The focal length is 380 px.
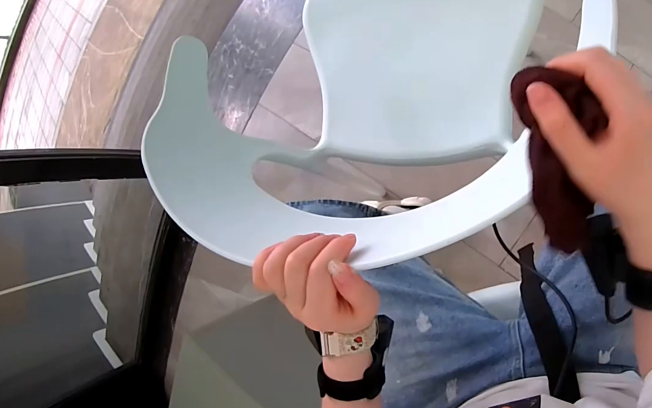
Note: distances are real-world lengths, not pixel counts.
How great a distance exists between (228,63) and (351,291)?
1.25 m

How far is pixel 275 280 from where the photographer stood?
24.6 cm

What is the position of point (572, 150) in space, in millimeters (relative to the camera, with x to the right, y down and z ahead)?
(126, -33, 165)

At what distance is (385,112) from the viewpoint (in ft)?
1.75

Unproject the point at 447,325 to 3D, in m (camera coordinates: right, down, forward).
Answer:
(0.144, 0.147, 0.416)

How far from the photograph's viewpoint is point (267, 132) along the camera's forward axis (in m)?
1.20

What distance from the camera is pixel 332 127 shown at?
58.7 centimetres

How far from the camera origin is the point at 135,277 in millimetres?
1611

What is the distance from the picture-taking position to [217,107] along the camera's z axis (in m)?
1.27

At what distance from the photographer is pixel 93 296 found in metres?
2.34

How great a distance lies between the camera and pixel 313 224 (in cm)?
32.4

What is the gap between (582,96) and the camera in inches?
6.23

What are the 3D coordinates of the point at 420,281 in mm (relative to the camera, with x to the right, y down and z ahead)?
(124, 103, 475)
